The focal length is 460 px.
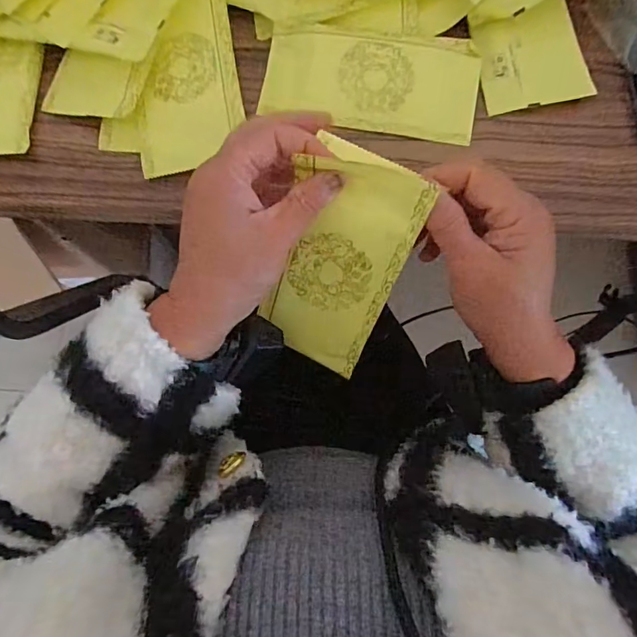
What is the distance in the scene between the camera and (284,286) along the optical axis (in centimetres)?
33.1

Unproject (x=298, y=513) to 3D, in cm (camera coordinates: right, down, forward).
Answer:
(-1.2, 11.1, 26.5)

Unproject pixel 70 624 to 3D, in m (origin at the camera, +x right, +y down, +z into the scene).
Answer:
(-0.090, 0.111, 0.168)

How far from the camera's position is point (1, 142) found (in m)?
0.358

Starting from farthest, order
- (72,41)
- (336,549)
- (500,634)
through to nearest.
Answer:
1. (72,41)
2. (336,549)
3. (500,634)

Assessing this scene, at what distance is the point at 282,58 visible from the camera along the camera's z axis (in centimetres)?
38.2

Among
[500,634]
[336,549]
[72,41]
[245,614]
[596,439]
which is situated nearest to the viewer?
[500,634]

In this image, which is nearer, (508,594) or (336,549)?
(508,594)

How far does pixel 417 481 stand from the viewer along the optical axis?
0.274 m

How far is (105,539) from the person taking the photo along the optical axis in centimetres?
21.4

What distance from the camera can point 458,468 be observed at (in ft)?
0.956

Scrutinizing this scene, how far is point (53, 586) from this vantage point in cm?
18.8

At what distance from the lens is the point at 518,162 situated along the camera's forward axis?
376 mm

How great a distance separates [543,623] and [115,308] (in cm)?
25.3

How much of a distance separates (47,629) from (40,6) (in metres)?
0.421

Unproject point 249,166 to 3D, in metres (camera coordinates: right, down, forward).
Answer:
(-0.038, -0.083, 0.254)

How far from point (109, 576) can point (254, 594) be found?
6.3cm

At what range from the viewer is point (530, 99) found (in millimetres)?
376

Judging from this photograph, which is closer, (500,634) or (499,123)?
(500,634)

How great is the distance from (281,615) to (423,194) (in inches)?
8.68

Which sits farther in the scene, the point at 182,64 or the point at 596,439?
the point at 182,64

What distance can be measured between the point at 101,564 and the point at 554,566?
196mm

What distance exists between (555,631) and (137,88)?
418 millimetres
